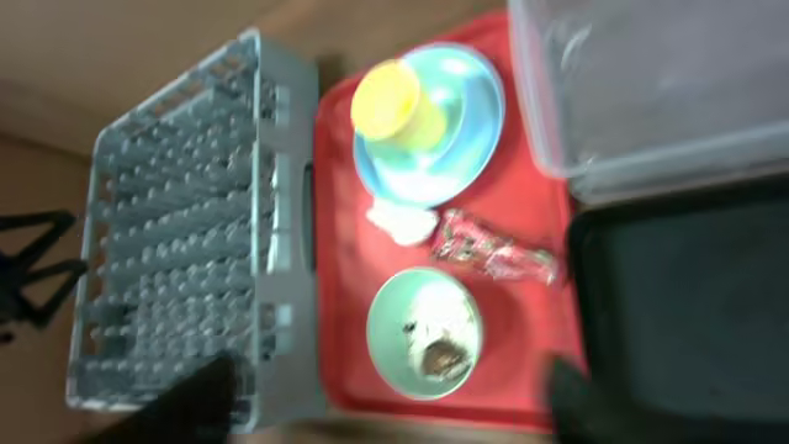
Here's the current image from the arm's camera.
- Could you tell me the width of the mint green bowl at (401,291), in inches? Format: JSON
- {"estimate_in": 4.6}
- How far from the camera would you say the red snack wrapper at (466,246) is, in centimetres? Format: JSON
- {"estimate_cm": 40.4}
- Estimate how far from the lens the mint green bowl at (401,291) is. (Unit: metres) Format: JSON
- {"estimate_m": 0.418}
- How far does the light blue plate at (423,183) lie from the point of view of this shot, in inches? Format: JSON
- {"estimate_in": 17.6}
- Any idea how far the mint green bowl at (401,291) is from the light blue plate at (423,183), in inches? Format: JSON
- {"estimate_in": 4.8}
